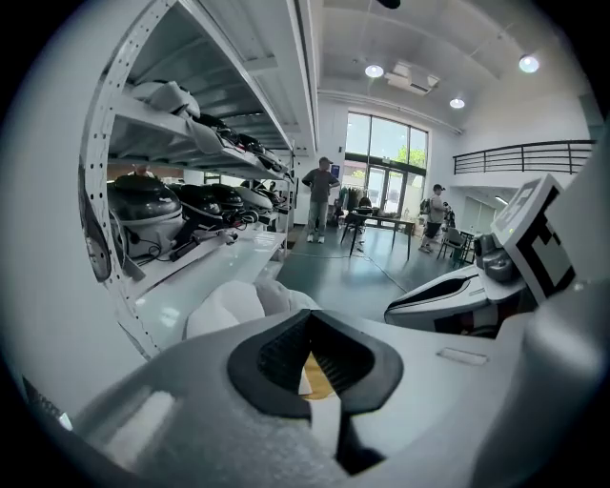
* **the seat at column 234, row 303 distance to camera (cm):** 54
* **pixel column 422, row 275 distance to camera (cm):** 189
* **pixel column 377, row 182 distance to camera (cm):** 473
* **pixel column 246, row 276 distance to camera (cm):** 99
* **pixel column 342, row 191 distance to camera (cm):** 460
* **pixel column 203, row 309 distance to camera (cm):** 41
